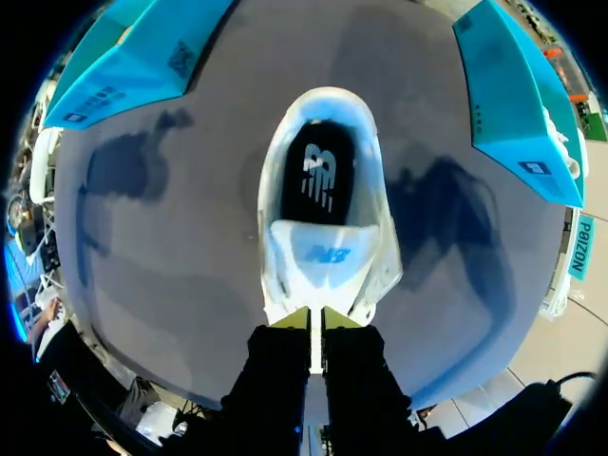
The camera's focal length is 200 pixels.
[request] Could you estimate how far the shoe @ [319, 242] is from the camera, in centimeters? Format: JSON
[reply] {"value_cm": 10.8}
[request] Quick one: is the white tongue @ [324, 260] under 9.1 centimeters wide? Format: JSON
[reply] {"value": true}
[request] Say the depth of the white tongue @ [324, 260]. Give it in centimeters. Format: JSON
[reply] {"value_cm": 11.2}
